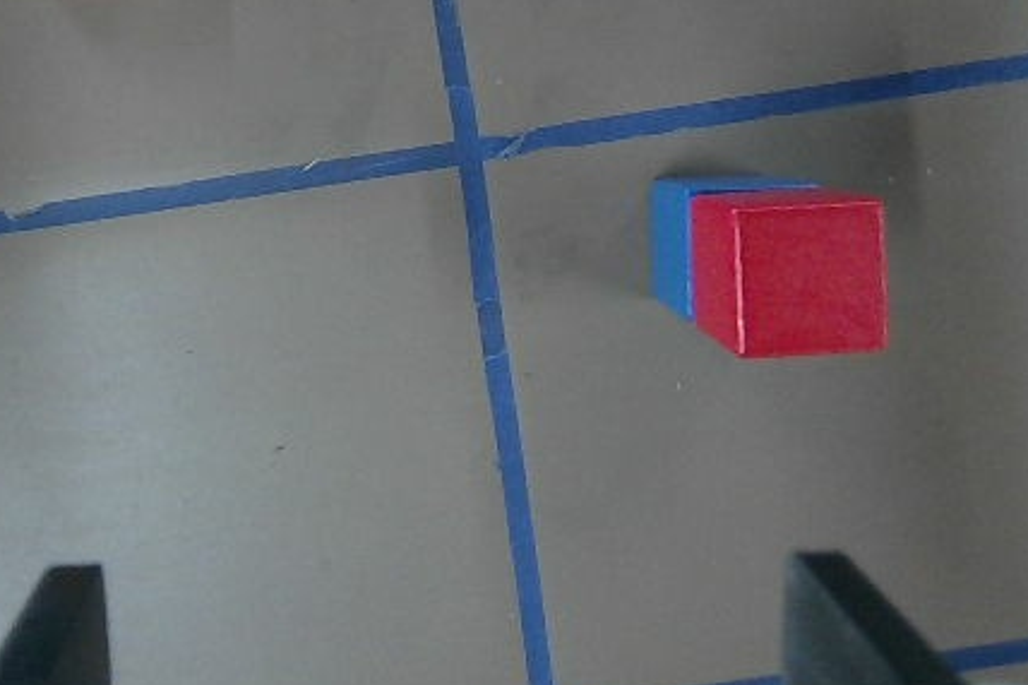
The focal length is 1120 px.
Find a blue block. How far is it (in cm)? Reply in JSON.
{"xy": [673, 193], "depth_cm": 42.2}
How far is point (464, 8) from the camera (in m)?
0.448
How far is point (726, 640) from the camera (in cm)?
46.1
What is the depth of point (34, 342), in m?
0.459
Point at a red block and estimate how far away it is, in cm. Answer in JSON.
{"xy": [786, 263], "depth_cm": 35.3}
